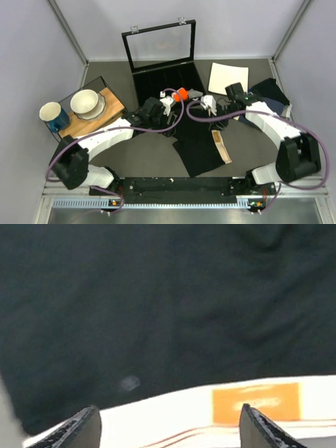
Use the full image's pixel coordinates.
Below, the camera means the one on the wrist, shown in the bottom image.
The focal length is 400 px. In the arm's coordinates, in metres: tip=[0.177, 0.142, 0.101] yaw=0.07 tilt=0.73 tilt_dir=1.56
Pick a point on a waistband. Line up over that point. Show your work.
Waistband: pixel (160, 428)
Going straight down, the gripper lands at: (161, 379)
Gap right in the picture ≈ -0.001 m
Gap up in the picture ≈ -0.027 m
Picture right, in the arm's axes = (cos(yaw), sin(yaw)) = (cos(0.07), sin(0.07)) = (0.998, 0.070)
Picture up, in the arm's axes = (-sin(yaw), cos(yaw)) = (-0.070, 0.998)
Move = gap right × picture right + gap up × picture up = -0.001 × (0.998, 0.070) + (-0.027) × (-0.070, 0.998) = (0.001, -0.027) m
Goal = tip + move = (0.177, 0.142) + (0.001, -0.027) = (0.178, 0.115) m
Distance to move = √(0.001² + (-0.027)²) = 0.027 m
Lined up to begin with (within 0.02 m)? 0.027 ≥ 0.02, so no
